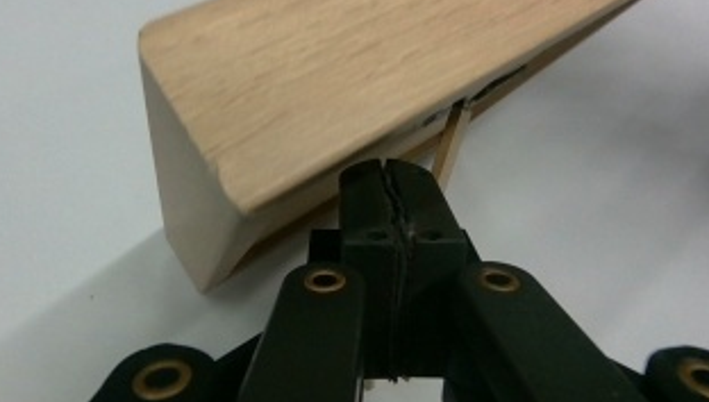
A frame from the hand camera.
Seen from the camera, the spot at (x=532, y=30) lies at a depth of 9.7 cm.
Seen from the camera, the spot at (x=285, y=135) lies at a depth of 7.9 cm.
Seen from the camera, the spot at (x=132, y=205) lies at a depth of 18.3 cm.
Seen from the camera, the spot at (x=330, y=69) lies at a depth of 8.5 cm.
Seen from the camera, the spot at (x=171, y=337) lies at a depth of 15.8 cm.
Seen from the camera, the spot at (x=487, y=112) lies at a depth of 22.7 cm.
